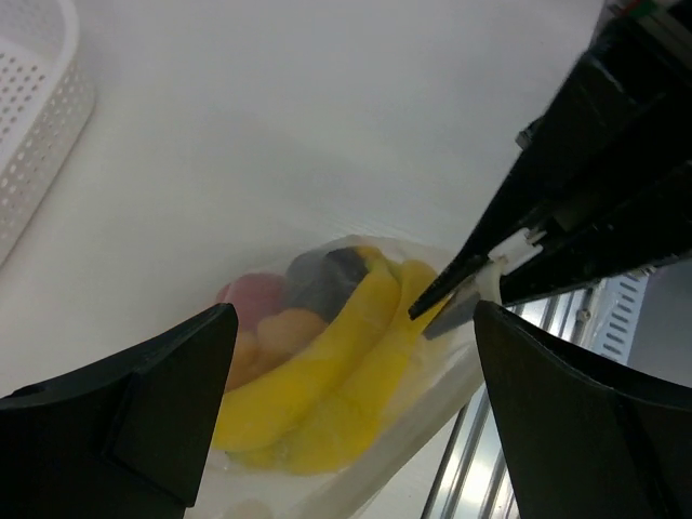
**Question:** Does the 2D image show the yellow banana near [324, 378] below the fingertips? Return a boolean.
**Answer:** true

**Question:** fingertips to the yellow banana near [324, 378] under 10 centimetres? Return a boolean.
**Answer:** true

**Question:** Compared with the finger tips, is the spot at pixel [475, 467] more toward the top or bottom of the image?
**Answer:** bottom

